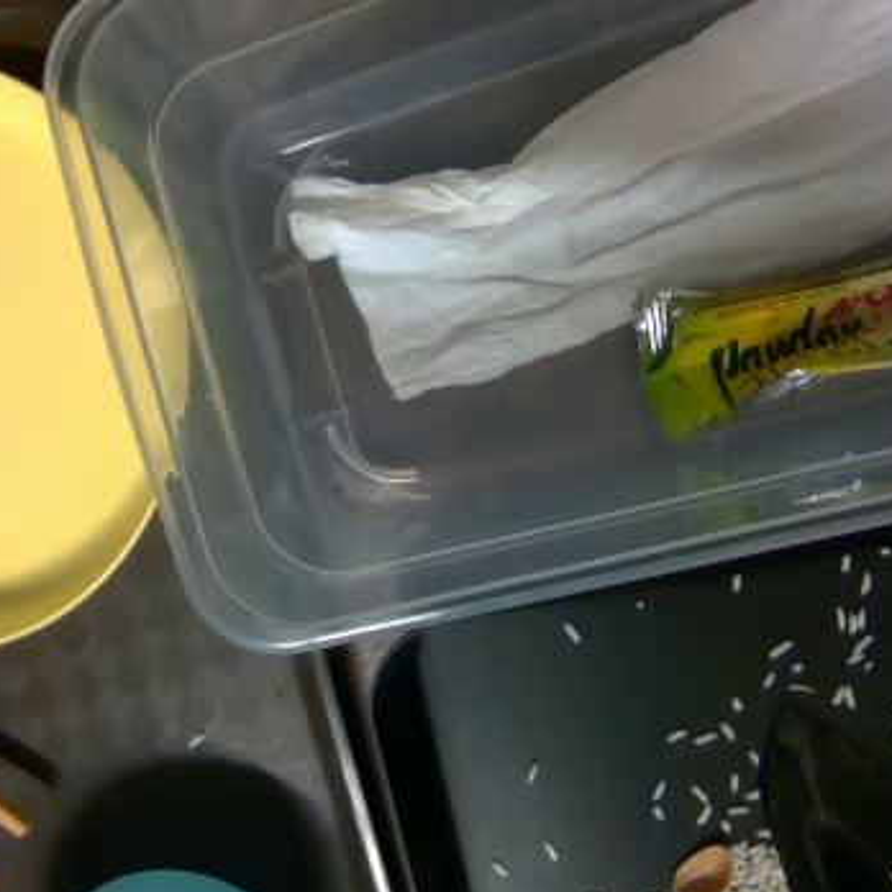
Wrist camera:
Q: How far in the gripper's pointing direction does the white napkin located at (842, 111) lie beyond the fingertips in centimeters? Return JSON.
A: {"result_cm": 15.5}
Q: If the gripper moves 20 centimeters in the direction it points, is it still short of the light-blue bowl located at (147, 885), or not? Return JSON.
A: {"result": false}
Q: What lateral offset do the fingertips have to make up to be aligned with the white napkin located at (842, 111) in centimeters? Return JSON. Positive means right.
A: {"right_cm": 12.6}
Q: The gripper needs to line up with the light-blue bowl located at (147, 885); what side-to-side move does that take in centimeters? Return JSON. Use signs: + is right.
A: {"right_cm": -6.5}
